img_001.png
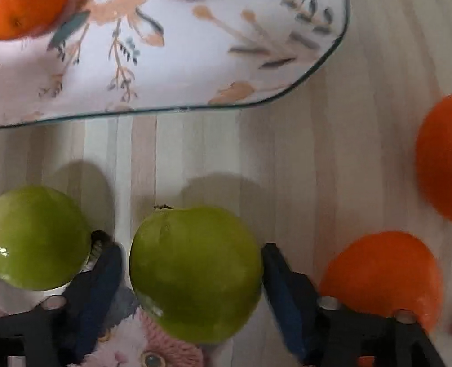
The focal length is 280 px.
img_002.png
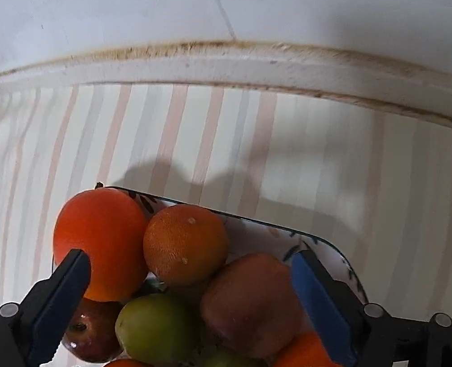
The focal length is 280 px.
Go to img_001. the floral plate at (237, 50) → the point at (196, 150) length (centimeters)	6
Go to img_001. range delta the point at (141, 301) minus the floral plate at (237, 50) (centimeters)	-4
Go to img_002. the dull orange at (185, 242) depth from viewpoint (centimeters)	16
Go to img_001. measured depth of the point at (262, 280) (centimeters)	11
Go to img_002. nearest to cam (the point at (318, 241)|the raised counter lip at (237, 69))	point at (318, 241)
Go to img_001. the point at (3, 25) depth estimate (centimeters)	11
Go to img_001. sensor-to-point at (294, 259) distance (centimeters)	13
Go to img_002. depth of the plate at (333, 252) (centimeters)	17
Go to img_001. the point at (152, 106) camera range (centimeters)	12
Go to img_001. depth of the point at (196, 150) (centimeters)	14
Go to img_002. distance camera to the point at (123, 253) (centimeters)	17
